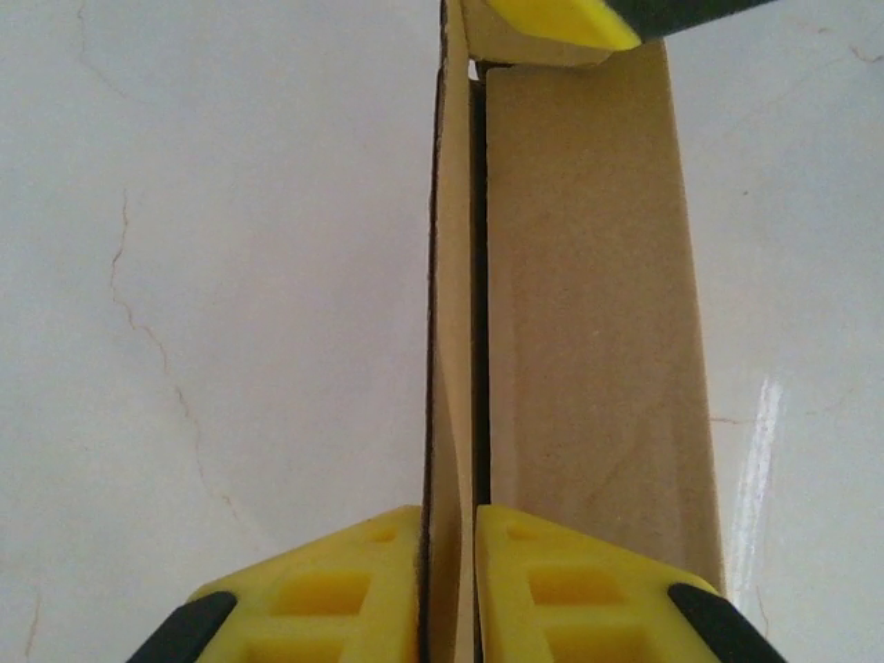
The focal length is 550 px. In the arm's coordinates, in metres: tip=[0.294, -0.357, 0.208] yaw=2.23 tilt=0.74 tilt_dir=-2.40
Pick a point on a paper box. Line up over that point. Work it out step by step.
Paper box: pixel (589, 276)
Where the gripper would land: (451, 532)
Offset right in the image ~ 0.032 m
Offset up in the image ~ 0.056 m
Image right, in the arm's axes = (cos(yaw), sin(yaw)) = (cos(2.23), sin(2.23)) = (-0.612, 0.790)
Image up, in the arm's axes = (-sin(yaw), cos(yaw)) = (-0.790, -0.612)
Move = offset right * image right + offset up * image up = 0.032 * (-0.612, 0.790) + 0.056 * (-0.790, -0.612) = (-0.064, -0.009) m
Target = tip + move = (0.294, -0.357) + (-0.064, -0.009) = (0.230, -0.366) m
Distance to move = sqrt((-0.064)**2 + (-0.009)**2) = 0.065 m
Lined up to begin with (within 0.02 m)? 0.065 >= 0.02, so no
